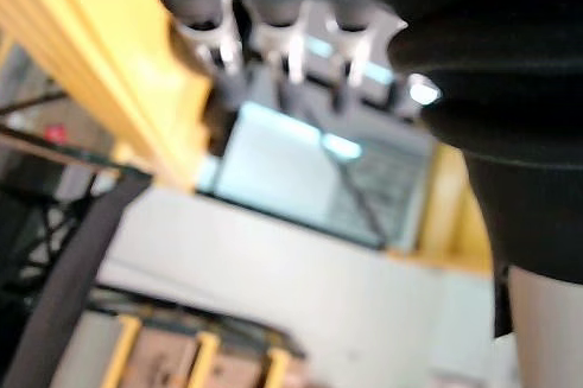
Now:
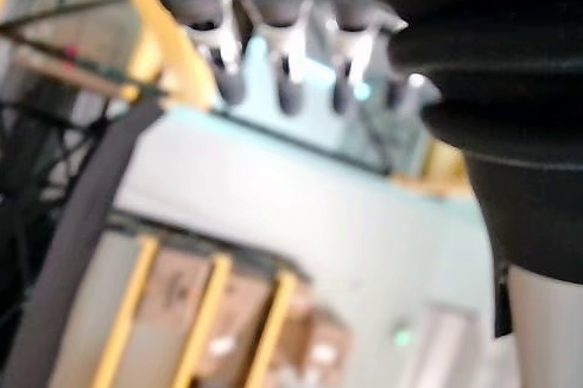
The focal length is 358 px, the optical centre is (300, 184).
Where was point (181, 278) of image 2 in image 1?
[164, 361]
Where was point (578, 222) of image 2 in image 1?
on the gripper
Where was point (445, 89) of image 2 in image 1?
on the gripper
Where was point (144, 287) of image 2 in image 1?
[123, 373]
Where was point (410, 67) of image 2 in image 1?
on the gripper
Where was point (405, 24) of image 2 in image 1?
on the gripper
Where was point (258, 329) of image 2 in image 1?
out of view
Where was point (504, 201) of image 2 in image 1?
on the gripper
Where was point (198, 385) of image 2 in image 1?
out of view
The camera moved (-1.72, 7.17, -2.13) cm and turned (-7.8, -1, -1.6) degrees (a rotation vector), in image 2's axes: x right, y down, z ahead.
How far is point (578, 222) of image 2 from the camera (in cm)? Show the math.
Match in image 1: it moves with the camera, so can't triangulate
Depth by eye ≈ 6.6 cm
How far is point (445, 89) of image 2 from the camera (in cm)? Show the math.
Match in image 1: it moves with the camera, so can't triangulate
Depth by eye ≈ 6.8 cm
